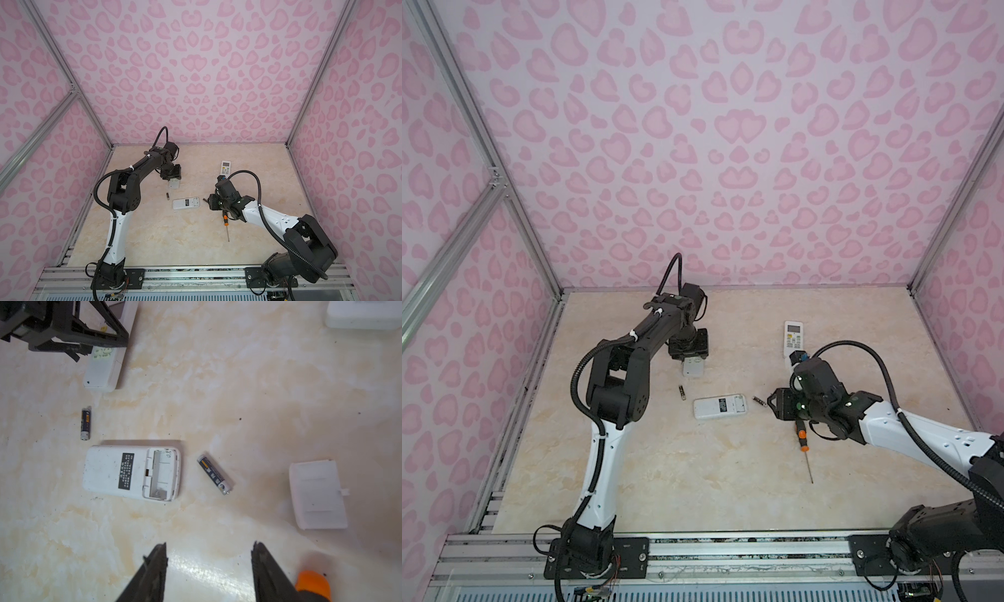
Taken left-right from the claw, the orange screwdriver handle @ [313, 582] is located 2.9 in right.
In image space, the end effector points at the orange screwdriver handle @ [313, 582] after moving down.
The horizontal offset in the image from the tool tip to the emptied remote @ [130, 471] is 3.1 in left.
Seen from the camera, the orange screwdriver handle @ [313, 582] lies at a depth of 4.9 in.
